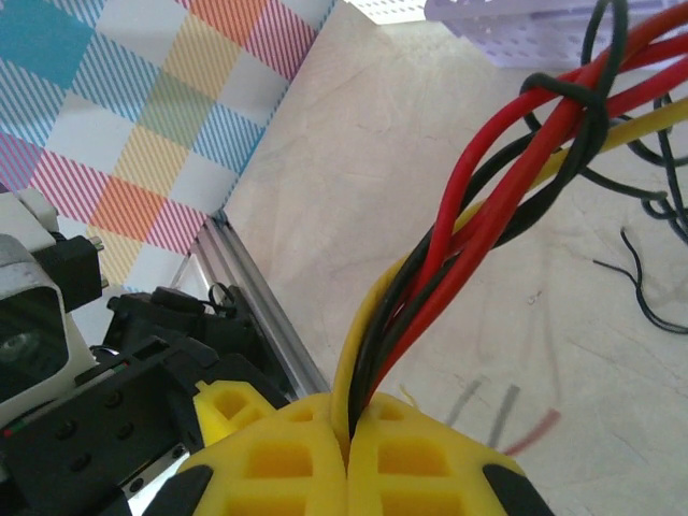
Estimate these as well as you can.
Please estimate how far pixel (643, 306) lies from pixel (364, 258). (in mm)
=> 221 millimeters
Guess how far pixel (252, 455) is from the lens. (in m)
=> 0.069 meters
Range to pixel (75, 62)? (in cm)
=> 55.0 centimeters
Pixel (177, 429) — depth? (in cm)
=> 17.1 centimeters
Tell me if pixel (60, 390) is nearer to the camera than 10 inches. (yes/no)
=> Yes
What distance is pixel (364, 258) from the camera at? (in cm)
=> 39.1 centimeters
